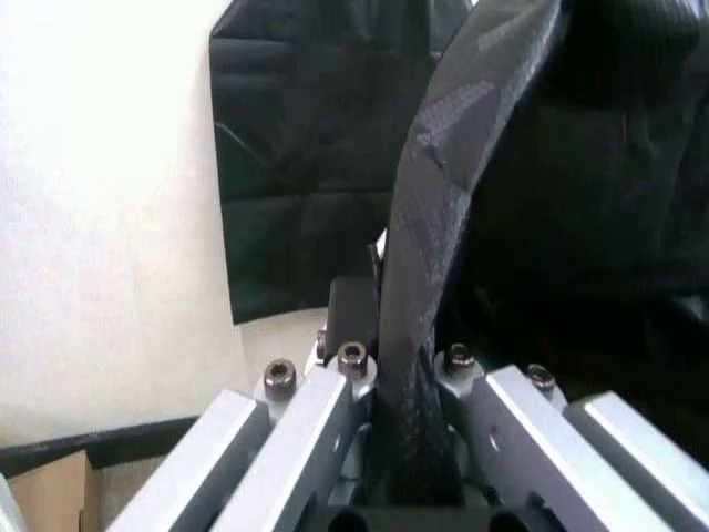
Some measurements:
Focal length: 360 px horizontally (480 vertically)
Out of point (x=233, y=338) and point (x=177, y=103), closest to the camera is point (x=177, y=103).
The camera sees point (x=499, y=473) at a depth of 8 centimetres.
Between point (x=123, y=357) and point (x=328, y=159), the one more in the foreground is point (x=328, y=159).
